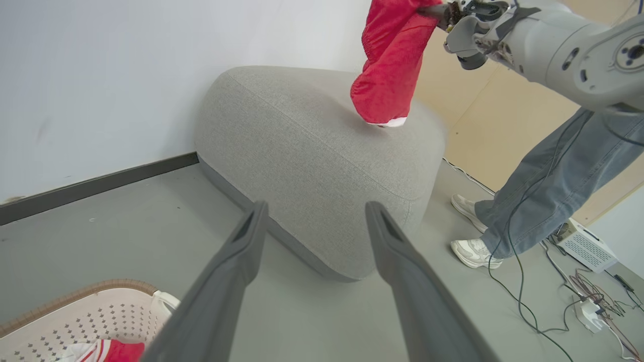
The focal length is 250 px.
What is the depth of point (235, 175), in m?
0.578
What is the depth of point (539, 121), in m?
1.525
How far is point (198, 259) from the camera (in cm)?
53.6
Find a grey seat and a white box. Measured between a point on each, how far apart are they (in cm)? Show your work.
Grey seat: at (312, 141), depth ≈ 47.5 cm
White box: at (586, 246), depth ≈ 140.7 cm
Offset in the image plane ≈ 168.4 cm
Depth offset = 140.7 - 47.5 = 93.2 cm
Total distance = sqrt(offset in the image plane^2 + depth offset^2) = sqrt(168.4^2 + 93.2^2) = 192.5 cm
